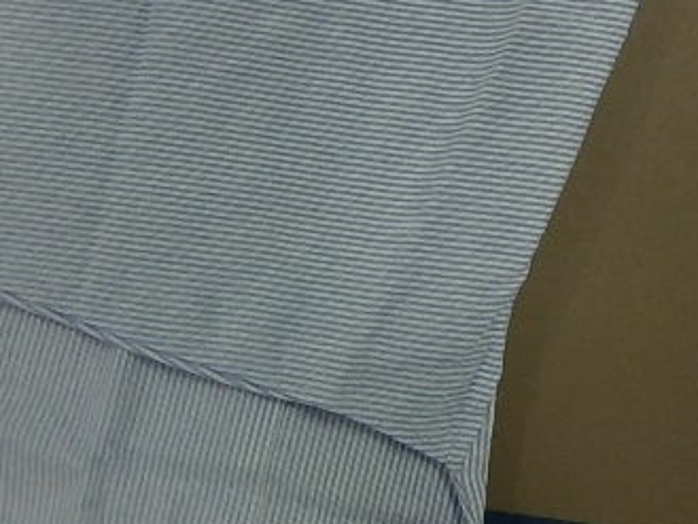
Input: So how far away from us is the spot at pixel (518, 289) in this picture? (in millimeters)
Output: Maybe 339 millimeters.
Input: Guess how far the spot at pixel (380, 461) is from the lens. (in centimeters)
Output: It's 34.9 centimeters away.
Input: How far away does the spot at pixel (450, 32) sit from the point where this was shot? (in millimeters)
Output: 346 millimeters from the camera.
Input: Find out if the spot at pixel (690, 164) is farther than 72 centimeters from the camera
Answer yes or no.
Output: No
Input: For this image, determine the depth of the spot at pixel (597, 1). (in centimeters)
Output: Estimated at 33.5 centimeters.
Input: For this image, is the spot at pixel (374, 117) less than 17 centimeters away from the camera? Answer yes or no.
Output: No
